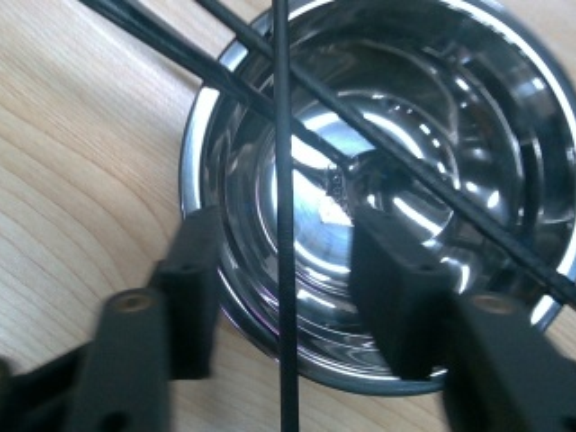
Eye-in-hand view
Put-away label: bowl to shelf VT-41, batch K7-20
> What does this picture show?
A shiny metal bowl sits on a light wood-grain surface, with thin dark rods crossing over it and blurry black gripper fingers in front.
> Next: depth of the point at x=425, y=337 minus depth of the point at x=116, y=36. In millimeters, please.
-89 mm.
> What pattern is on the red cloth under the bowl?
No red cloth; it's a light wood-grain surface.
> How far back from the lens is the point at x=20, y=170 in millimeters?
161 mm.
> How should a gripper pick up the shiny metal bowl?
Grip it gently by the rim and keep it level, taking care not to knock the dark rods.
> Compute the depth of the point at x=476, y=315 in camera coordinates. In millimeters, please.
69 mm.
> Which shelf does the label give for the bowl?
Shelf VT-41
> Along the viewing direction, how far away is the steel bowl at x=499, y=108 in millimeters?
151 mm.
